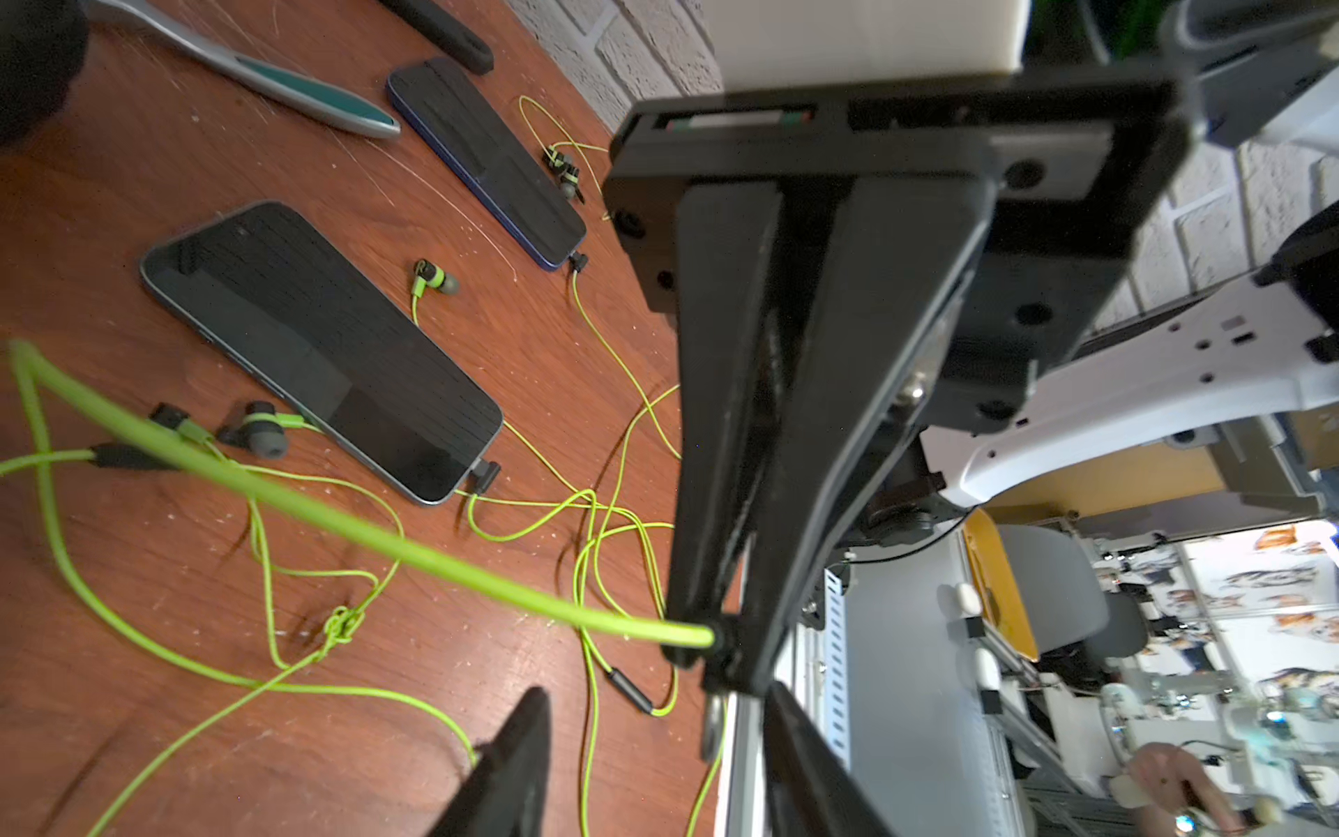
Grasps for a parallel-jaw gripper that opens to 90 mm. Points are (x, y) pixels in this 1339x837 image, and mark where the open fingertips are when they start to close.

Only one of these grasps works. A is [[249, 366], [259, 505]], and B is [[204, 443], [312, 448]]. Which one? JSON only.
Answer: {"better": "B", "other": "blocked"}

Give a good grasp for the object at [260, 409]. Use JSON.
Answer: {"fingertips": [[169, 416], [345, 450]]}

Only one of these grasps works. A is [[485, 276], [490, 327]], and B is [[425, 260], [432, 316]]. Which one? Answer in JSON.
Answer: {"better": "B", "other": "misses"}

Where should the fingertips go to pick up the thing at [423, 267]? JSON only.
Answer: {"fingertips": [[429, 241], [434, 338]]}

